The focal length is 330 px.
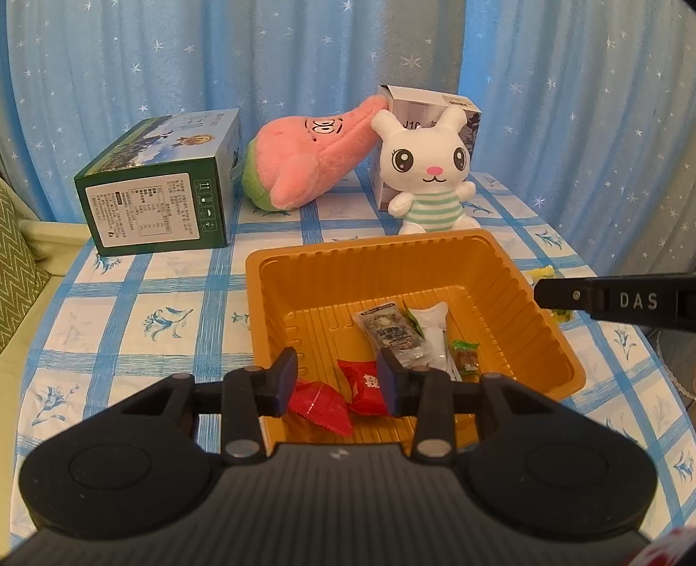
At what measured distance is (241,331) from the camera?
0.315 meters

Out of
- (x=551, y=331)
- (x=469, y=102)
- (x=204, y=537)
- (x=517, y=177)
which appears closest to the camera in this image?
(x=204, y=537)

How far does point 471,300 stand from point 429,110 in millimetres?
258

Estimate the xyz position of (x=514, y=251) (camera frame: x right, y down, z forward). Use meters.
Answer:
(0.256, -0.046, 0.454)

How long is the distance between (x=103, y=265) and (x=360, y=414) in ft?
1.250

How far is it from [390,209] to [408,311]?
15.0cm

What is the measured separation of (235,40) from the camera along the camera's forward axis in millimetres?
512

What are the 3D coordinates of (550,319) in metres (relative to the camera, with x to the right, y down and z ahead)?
(0.197, 0.036, 0.274)

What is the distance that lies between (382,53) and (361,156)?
0.244m

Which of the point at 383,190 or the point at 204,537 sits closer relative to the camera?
the point at 204,537

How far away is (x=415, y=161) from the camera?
0.371 m

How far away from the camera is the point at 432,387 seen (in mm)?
90

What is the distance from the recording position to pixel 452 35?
0.464m

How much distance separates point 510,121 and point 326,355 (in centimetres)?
65.1

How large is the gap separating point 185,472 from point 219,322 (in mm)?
289

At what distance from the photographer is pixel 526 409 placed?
7.7cm

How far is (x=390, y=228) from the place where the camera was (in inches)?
18.59

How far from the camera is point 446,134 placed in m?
0.369

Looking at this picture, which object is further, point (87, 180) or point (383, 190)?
point (383, 190)

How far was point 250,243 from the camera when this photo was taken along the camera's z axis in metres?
0.417

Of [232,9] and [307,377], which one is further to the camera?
[232,9]

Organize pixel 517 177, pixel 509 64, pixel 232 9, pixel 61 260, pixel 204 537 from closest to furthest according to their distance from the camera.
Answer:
pixel 204 537
pixel 232 9
pixel 509 64
pixel 517 177
pixel 61 260

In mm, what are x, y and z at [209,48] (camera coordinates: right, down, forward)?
(-296, -504, 524)
